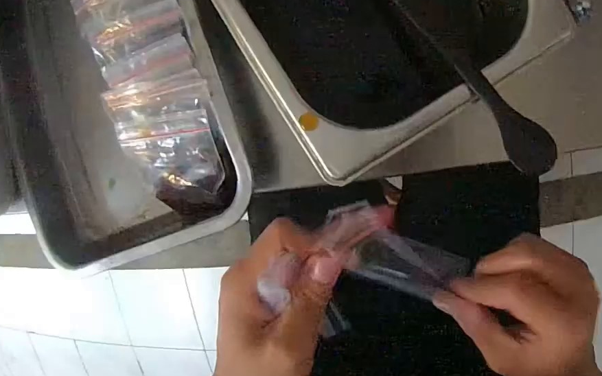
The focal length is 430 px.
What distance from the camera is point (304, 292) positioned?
231mm

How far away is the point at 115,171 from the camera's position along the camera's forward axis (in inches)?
13.22

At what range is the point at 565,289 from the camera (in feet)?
0.634

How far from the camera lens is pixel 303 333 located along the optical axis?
8.95 inches

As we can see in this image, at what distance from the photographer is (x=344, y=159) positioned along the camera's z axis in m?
0.211

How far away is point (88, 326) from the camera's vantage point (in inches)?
56.09

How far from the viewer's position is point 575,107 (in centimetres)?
27.6

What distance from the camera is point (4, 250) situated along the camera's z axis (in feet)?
5.035
